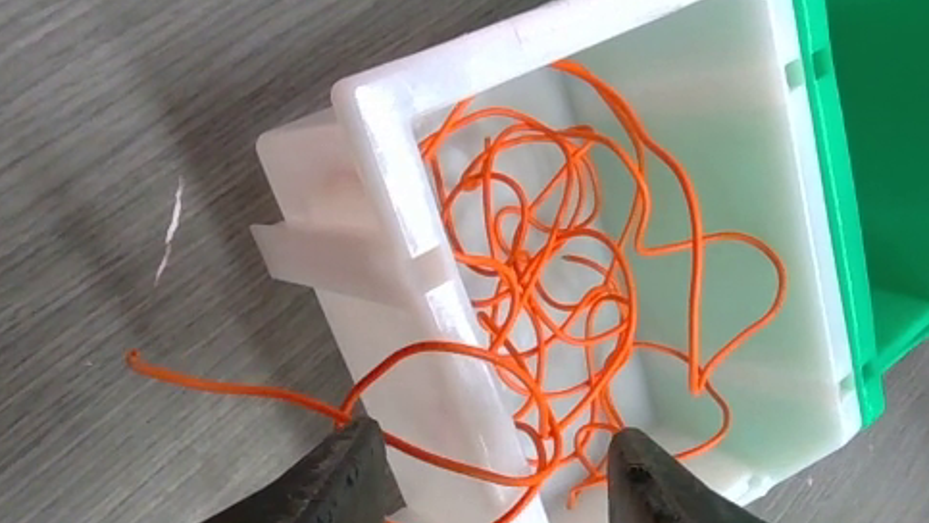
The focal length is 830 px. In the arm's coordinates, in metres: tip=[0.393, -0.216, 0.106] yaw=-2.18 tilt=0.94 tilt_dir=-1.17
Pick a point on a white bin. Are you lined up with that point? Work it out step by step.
White bin: pixel (718, 62)
Going straight down, the gripper lands at: (444, 421)
Offset right in the picture ≈ 0.088 m
Offset up in the picture ≈ 0.080 m
Picture right, in the arm's axes = (cos(yaw), sin(yaw)) = (cos(-2.18), sin(-2.18)) = (-0.572, -0.820)
Picture up, in the arm's axes = (-sin(yaw), cos(yaw)) = (0.820, -0.572)
Move = offset right · picture right + offset up · picture up = 0.088 · (-0.572, -0.820) + 0.080 · (0.820, -0.572) = (0.015, -0.118) m
New position = tip + move = (0.393, -0.216) + (0.015, -0.118) = (0.408, -0.334) m
Distance to move = √(0.015² + (-0.118)²) = 0.119 m
Lined up (within 0.02 m)? 0.119 ≥ 0.02, so no
